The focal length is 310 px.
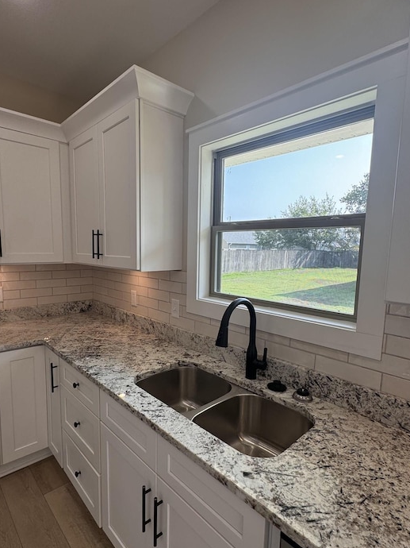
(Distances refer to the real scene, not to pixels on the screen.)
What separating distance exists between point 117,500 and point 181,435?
2.33ft

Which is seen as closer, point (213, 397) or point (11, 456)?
point (213, 397)

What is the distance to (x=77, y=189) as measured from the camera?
7.47 feet

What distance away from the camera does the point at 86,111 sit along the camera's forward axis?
1.98 m

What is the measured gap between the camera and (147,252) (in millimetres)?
1774

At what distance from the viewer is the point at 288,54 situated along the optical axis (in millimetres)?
1399

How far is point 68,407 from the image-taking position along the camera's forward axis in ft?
5.91

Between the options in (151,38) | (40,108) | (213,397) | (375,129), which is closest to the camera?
(375,129)

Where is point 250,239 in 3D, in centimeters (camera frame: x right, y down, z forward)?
(25, -19, 173)

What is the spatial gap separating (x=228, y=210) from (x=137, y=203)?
0.53 metres

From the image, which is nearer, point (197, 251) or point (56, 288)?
point (197, 251)

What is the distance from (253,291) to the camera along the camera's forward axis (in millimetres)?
1701

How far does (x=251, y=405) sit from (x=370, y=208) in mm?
952

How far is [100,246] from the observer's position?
6.73 ft

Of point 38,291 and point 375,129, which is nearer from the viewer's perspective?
point 375,129

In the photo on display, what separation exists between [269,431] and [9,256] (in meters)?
2.04

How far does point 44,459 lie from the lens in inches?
84.3

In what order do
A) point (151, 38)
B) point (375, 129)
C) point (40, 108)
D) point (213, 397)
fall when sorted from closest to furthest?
point (375, 129)
point (213, 397)
point (151, 38)
point (40, 108)

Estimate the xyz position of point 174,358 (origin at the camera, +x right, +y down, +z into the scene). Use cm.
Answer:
(-17, 48, 171)

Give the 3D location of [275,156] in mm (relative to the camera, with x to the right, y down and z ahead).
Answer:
(361, -600, 1616)

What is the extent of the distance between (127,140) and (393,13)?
1.27 meters

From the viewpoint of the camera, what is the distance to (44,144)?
2.26 m

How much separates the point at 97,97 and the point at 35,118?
2.20 feet
